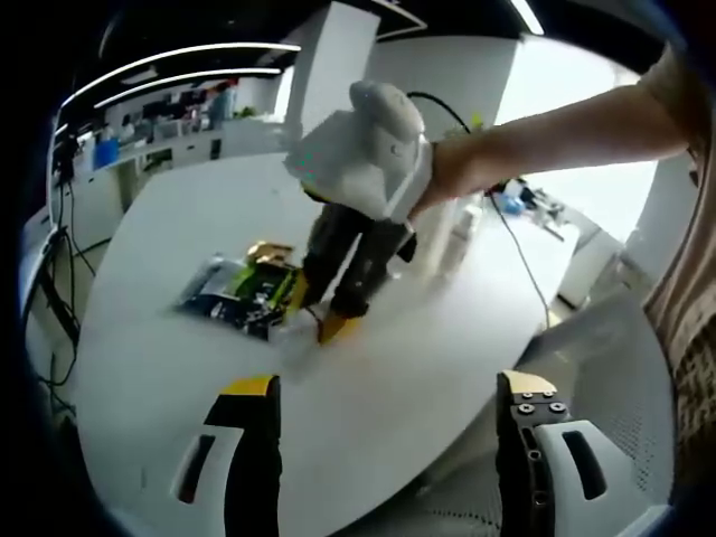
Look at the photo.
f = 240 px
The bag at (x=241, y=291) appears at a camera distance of 10 in.
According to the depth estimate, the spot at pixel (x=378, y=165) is 4 in from the camera.
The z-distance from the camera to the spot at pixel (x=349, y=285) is 7 in.
